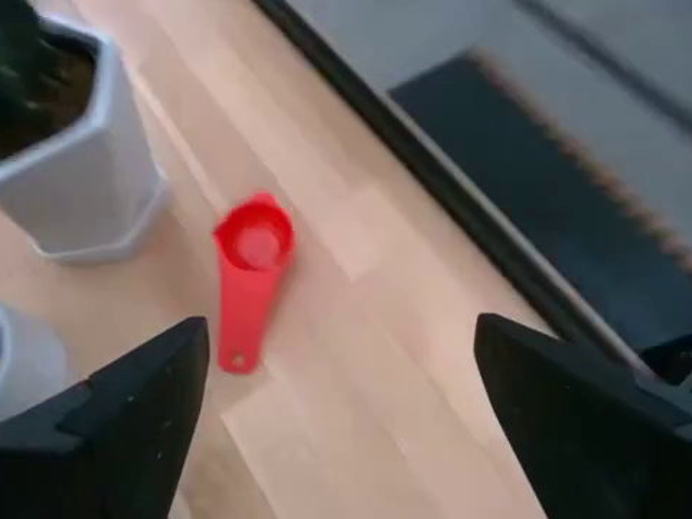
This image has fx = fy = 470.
If the image were cropped to keep only x < width / 2, would the part of the small round white pot at (30, 375) be cut out? Answer: no
Turn this photo upside down. Is the red measuring cup then to the right or left of the gripper? Answer: right
